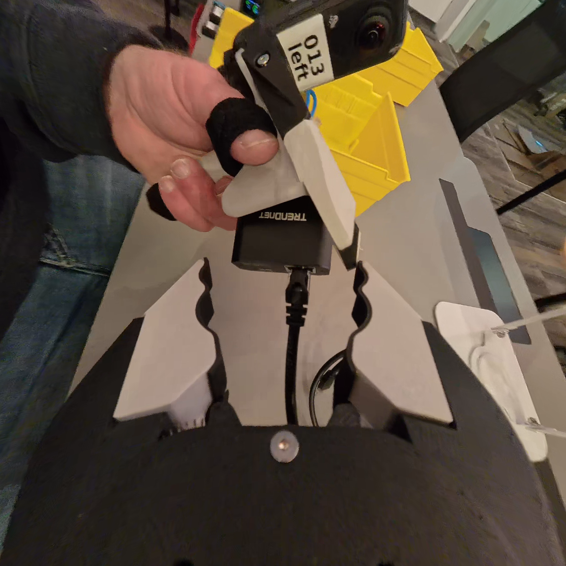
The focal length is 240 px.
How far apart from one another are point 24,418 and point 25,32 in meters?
0.28

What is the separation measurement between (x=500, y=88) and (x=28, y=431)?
150.4cm

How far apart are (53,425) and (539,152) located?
4699mm

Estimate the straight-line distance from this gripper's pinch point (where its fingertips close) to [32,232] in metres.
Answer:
0.25

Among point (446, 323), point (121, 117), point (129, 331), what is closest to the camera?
point (129, 331)

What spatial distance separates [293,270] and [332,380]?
0.678 ft

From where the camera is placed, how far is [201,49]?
44.2 cm

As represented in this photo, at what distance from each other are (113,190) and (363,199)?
0.34m

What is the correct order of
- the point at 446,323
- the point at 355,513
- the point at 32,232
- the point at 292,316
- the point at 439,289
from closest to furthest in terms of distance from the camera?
the point at 355,513, the point at 292,316, the point at 32,232, the point at 446,323, the point at 439,289

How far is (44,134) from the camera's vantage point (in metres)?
0.18

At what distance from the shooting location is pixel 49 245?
23.6 centimetres

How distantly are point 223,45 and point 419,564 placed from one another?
0.53 m

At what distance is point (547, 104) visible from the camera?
12.874 ft

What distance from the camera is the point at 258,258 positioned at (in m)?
0.12

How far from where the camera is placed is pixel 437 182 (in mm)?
562

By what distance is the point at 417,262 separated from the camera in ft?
1.39

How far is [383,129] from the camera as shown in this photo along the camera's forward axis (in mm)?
392

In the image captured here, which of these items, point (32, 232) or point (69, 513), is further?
point (32, 232)

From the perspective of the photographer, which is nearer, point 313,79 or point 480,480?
point 480,480

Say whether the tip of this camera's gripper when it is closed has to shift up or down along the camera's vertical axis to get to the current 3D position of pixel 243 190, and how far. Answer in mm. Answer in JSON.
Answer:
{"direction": "up", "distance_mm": 33}

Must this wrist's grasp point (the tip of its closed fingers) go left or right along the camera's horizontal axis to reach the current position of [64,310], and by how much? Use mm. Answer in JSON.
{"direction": "left", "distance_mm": 217}

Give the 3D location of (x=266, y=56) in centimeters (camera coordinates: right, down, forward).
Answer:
(-0.8, -10.4, 10.8)

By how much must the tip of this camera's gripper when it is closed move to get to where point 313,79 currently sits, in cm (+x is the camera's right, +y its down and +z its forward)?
(2.2, -13.4, 2.1)

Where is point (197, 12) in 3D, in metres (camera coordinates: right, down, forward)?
(-0.451, -1.427, 1.251)

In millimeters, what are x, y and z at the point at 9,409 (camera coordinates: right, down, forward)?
(-227, 105, 197)

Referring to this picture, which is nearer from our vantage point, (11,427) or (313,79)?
(313,79)

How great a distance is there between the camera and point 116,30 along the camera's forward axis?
15.0 cm
